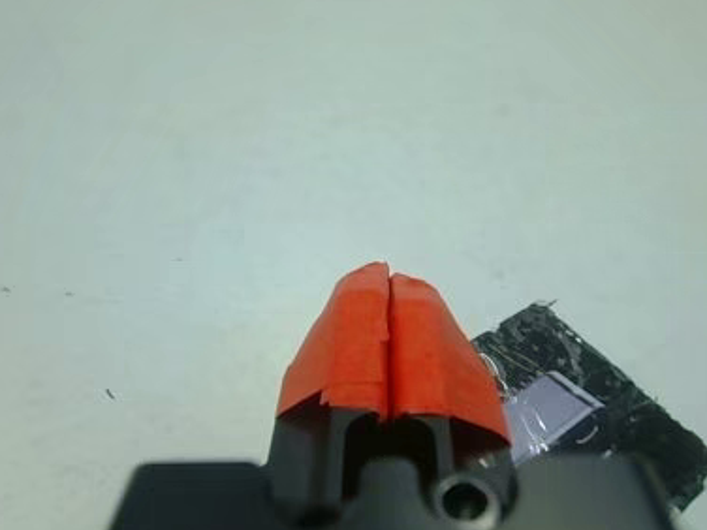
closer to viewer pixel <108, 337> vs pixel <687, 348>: Pixel <108, 337>
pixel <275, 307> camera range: 184 mm
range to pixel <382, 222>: 230 mm
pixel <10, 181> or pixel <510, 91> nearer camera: Pixel <10, 181>
